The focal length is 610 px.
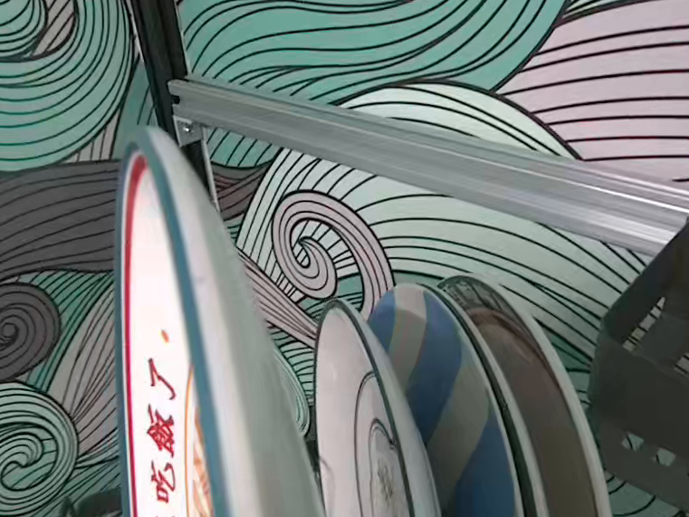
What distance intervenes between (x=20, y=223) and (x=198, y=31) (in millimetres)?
233

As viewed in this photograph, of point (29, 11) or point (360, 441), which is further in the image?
point (29, 11)

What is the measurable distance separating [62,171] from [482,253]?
0.393 m

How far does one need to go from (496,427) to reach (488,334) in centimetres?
4.0

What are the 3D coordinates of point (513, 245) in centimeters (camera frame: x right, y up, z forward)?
(12.3, 0.6, 44.9)

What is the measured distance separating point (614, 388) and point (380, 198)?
0.989 ft

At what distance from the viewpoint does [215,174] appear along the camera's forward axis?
66.5 centimetres

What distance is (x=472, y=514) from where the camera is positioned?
240 millimetres

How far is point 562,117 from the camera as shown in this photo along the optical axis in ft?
1.283

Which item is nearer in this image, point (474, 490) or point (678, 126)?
point (474, 490)

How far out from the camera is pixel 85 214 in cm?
60.9

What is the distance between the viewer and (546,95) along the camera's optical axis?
0.394 m

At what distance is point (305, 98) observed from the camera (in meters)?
0.533

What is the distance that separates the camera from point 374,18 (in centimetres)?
45.9

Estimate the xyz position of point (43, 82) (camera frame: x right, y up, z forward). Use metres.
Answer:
(-0.263, 0.141, 0.556)

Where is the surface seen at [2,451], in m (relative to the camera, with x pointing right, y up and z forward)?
(-0.349, -0.185, 0.597)

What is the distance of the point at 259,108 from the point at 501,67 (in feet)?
0.685

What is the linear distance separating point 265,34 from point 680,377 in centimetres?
42.3

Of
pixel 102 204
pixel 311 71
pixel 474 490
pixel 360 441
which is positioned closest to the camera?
pixel 474 490

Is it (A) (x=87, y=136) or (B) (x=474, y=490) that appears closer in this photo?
(B) (x=474, y=490)

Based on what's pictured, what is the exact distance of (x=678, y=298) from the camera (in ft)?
1.108

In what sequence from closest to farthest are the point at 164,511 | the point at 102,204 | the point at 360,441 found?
the point at 164,511
the point at 360,441
the point at 102,204

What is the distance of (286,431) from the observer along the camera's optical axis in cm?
7.3
